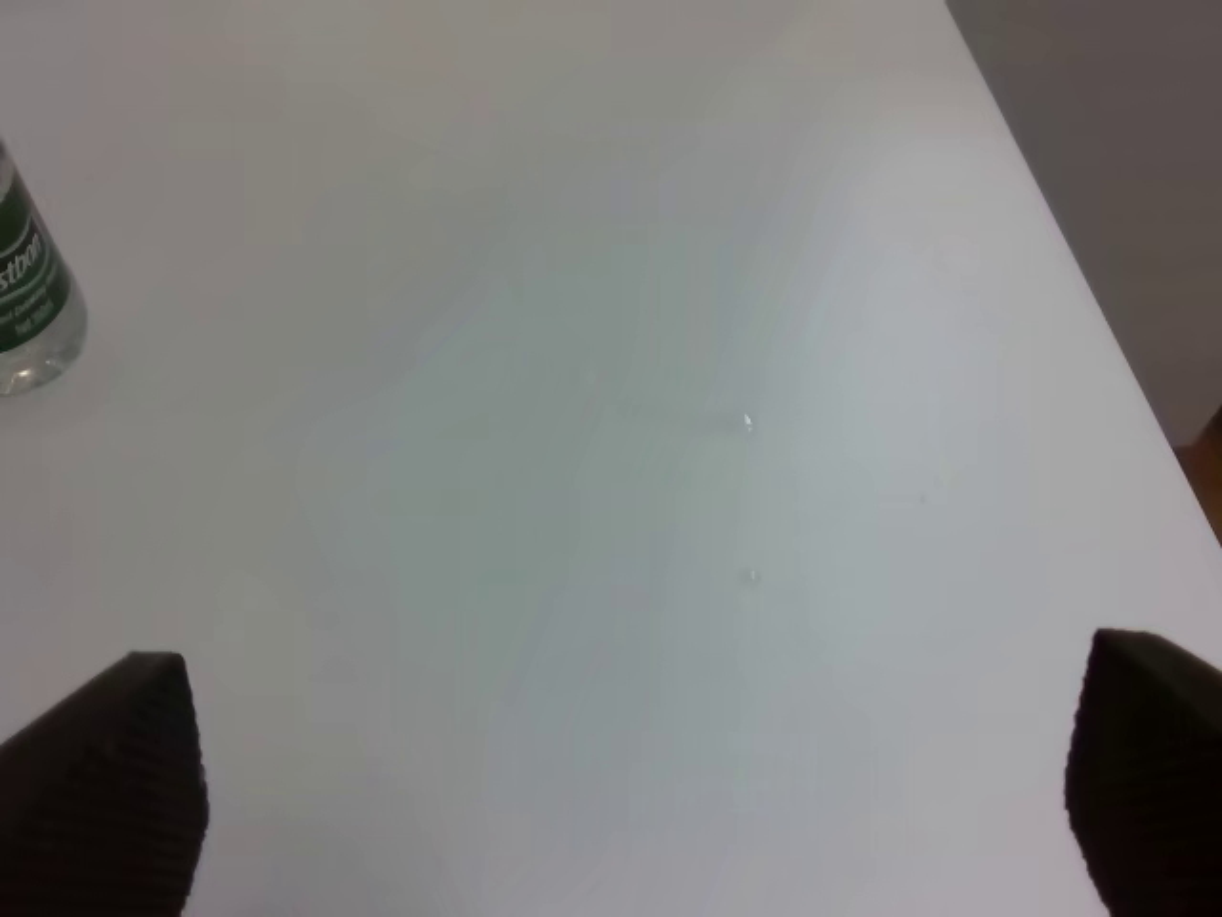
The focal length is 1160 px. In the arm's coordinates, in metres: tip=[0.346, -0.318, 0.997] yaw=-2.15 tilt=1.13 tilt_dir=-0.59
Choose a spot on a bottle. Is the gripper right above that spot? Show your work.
Bottle: at (29, 287)
Spot straight below the gripper: below the image
Error right in the image ~ -0.184 m
Error up in the image ~ 0.247 m
Image right, in the arm's axes = (cos(yaw), sin(yaw)) = (cos(-2.15), sin(-2.15)) = (-0.547, -0.837)
Image up, in the arm's axes = (-sin(yaw), cos(yaw)) = (0.837, -0.547)
Move = error right * image right + error up * image up = -0.184 * (-0.547, -0.837) + 0.247 * (0.837, -0.547) = (0.307, 0.019) m
Goal = tip + move = (0.346, -0.318) + (0.307, 0.019) = (0.653, -0.299) m
Length of the move = sqrt(0.307**2 + 0.019**2) = 0.308 m
Lined up (within 0.02 m)? 0.308 >= 0.02, so no
